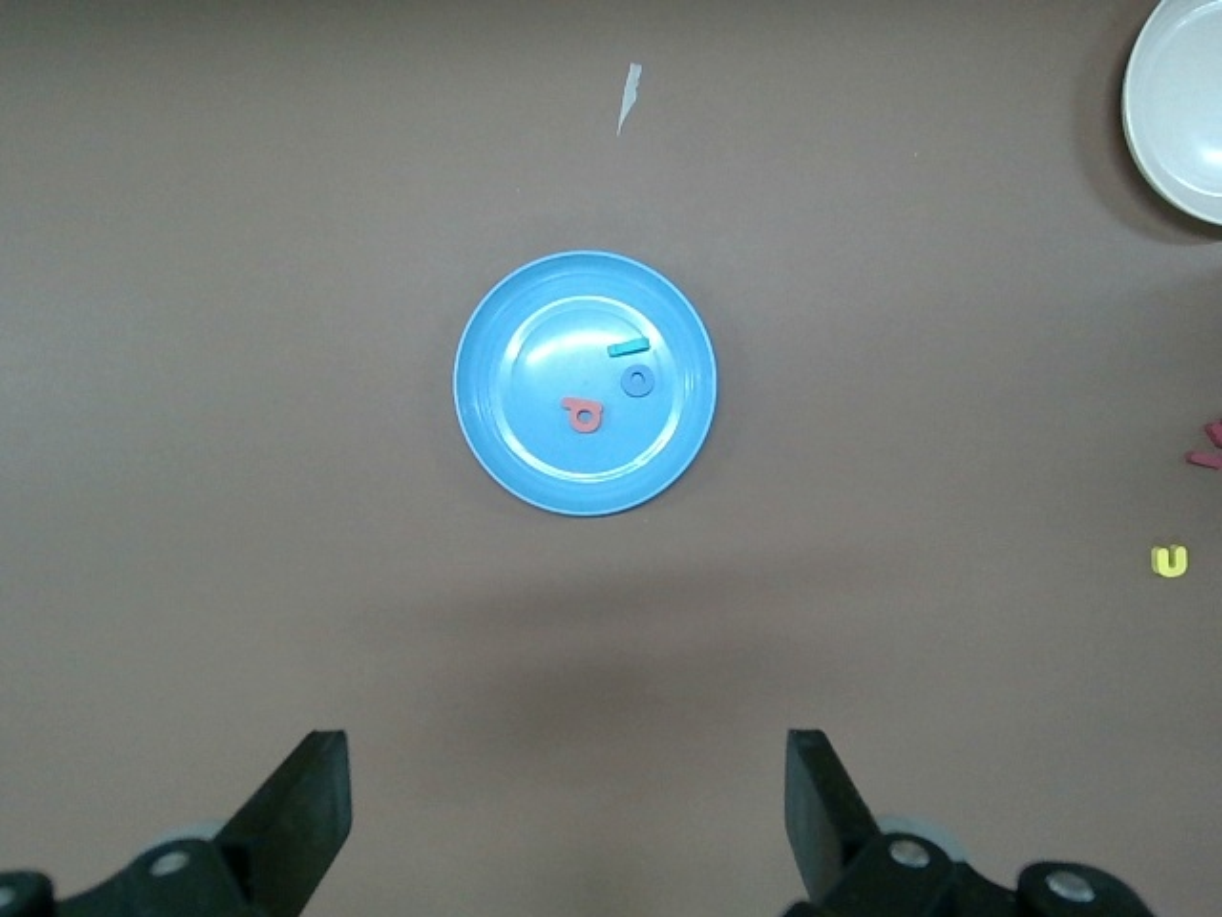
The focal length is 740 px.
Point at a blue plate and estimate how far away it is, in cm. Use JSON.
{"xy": [583, 367], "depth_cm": 57.3}
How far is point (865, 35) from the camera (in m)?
0.56
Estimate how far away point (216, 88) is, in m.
0.56
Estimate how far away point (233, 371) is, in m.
0.58
